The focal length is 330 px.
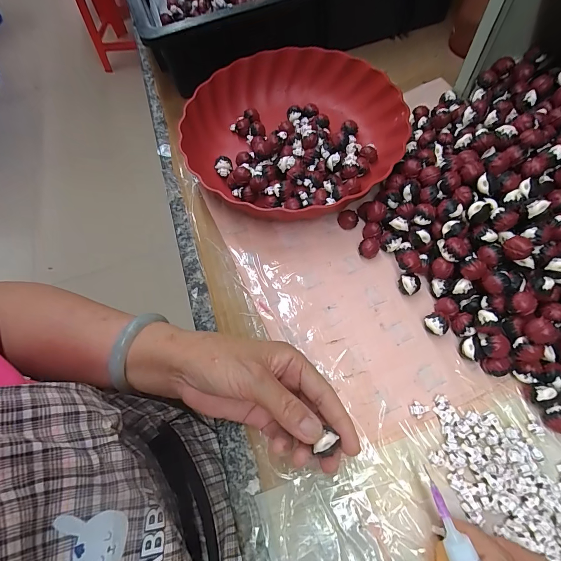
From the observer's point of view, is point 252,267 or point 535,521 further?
point 252,267

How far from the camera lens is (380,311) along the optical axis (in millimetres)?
308

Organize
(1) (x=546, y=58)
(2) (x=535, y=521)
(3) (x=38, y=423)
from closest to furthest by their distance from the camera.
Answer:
(3) (x=38, y=423) < (2) (x=535, y=521) < (1) (x=546, y=58)

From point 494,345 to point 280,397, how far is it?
0.175 m

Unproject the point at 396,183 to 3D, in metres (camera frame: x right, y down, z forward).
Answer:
(0.121, -0.100, 0.339)

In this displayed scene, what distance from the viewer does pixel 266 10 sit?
40.9cm

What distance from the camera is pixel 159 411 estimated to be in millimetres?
347

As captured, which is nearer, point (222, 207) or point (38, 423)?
point (38, 423)

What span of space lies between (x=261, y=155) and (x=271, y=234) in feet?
0.292

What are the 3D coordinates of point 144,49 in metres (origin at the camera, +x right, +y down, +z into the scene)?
(-0.227, -0.385, 0.556)

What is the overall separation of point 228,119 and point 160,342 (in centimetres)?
30.7

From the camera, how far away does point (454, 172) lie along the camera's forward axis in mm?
309

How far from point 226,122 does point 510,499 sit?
468 mm

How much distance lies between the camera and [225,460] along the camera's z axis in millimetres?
271

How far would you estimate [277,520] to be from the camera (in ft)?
0.804

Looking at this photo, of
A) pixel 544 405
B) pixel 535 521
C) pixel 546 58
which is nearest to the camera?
pixel 535 521

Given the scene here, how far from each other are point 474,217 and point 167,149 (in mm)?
375

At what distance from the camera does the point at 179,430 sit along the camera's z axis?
335 mm

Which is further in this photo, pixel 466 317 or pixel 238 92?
pixel 238 92

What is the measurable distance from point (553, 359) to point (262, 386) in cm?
24.2

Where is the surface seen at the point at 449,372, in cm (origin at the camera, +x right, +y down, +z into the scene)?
(14.7, 8.1, 28.0)

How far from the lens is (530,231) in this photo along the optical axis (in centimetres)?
26.5

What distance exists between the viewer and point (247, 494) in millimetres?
258
